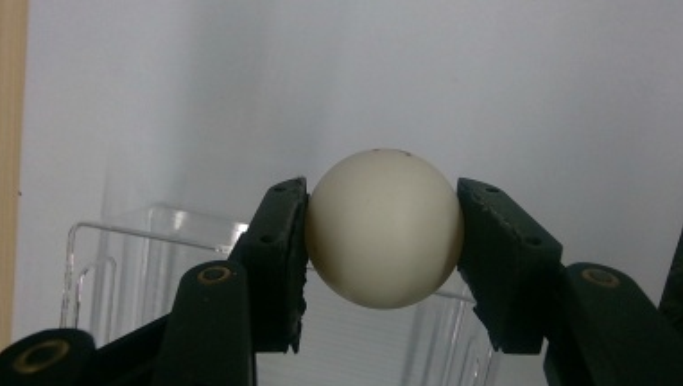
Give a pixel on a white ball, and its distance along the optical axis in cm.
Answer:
(384, 228), 7.6 cm

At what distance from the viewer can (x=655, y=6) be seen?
9.70 inches

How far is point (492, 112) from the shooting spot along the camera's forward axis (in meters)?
0.270

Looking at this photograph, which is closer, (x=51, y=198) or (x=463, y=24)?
(x=463, y=24)

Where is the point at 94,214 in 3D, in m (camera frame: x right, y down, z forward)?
(-0.205, 0.018, 0.324)

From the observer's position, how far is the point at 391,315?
0.299 meters

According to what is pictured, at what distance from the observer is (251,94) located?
0.290 meters

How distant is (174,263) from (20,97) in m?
0.191

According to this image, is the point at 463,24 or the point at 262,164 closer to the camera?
the point at 463,24

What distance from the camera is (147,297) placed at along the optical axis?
0.328 metres

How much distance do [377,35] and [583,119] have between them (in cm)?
15.4

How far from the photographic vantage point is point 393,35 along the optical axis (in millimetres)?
270

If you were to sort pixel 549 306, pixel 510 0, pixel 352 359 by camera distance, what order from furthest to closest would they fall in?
pixel 352 359
pixel 510 0
pixel 549 306

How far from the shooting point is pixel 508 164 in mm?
274

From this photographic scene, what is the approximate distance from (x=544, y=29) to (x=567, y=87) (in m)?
0.042

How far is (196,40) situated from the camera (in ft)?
0.951

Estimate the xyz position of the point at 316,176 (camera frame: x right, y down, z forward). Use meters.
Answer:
(-0.019, -0.012, 0.294)

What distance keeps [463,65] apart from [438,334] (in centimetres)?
19.8
